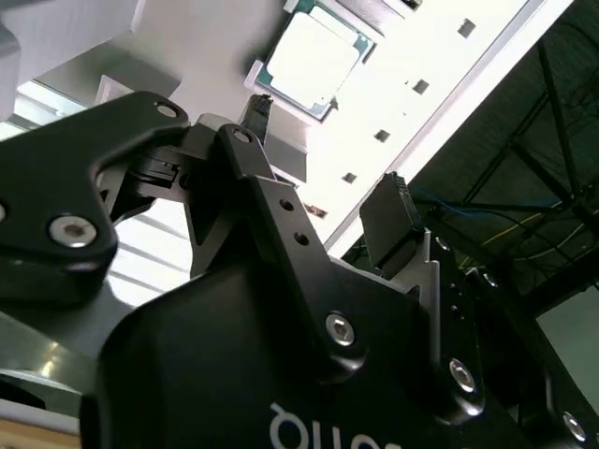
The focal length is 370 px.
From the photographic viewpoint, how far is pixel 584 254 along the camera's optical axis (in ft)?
4.560

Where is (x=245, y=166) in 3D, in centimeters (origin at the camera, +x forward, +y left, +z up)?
(9.9, 1.4, 1.5)

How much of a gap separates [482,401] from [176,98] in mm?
231

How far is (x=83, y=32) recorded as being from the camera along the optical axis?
0.153 m

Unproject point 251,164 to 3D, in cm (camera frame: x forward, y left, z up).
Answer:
(10.2, 1.3, 1.6)

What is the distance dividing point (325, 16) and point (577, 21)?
108.6cm

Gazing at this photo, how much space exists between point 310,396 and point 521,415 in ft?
0.202

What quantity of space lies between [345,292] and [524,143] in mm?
1261

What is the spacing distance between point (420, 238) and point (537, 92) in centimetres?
115.9

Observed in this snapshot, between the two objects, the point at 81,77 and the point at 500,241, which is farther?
the point at 500,241

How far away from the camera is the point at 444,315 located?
8.9 centimetres

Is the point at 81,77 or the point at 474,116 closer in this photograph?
the point at 81,77

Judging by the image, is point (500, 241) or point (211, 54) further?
point (500, 241)

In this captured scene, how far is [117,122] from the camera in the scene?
8.9 centimetres

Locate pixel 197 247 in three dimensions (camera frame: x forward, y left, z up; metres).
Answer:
(0.108, 0.029, -0.007)

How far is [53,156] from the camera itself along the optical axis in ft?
0.234

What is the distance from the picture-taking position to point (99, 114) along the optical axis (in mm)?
88

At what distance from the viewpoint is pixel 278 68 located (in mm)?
213

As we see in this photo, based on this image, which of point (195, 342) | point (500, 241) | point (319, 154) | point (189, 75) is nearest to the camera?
point (195, 342)

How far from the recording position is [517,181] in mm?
1185

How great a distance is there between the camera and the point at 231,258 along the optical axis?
0.315ft

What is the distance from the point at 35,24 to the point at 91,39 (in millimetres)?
52

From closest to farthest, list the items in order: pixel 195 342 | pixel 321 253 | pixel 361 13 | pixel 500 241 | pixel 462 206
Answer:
pixel 195 342 < pixel 321 253 < pixel 361 13 < pixel 462 206 < pixel 500 241
